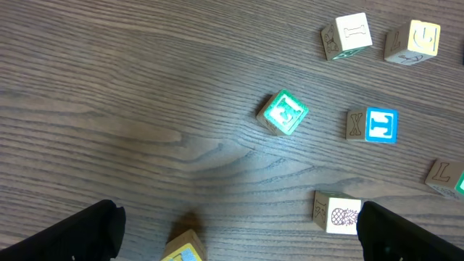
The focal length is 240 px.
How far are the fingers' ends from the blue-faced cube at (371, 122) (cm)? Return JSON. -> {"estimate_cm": 17.4}
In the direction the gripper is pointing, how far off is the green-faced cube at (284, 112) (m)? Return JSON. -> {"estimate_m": 0.118}
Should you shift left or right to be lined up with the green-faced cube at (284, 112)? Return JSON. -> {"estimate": "right"}
